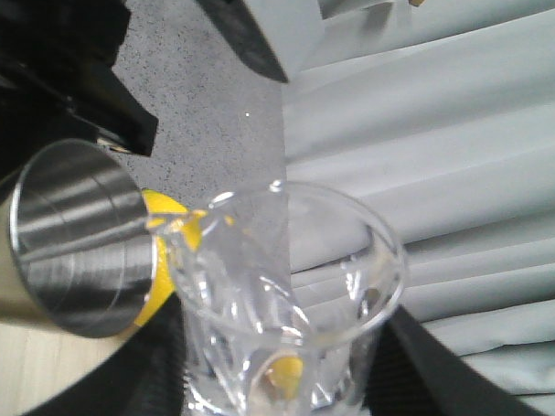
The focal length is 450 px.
[request] What's the camera depth reading for the point at x=310, y=122 (cm)? Round it.
[reply] Approximately 77 cm.
[request] The point at x=517, y=282 vs the point at x=495, y=12, which is nearer the lens?
[reply] The point at x=517, y=282 is closest.
[request] Any idea how far the point at x=101, y=80 is from the point at x=433, y=16 (cm)? Round it.
[reply] Approximately 71 cm.
[request] Tell me how far into the scene the point at x=197, y=266 sits, measured from the camera. Report lengths in cm. Round it.
[reply] Around 9 cm.
